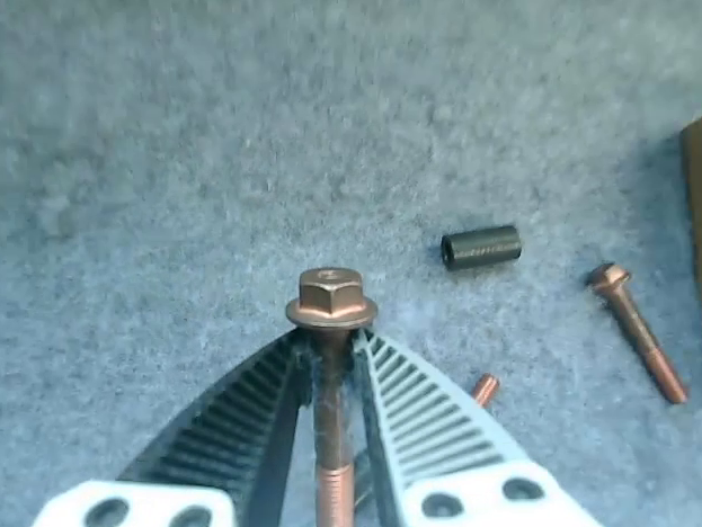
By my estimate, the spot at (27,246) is 9.4 inches from the camera.
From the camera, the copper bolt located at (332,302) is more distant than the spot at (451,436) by 1.1 inches.
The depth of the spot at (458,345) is 9.6 inches.
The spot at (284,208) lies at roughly 9.8 inches from the camera.
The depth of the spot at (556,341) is 9.7 inches.
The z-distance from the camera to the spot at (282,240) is 9.7 inches.
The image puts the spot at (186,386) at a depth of 9.2 inches.
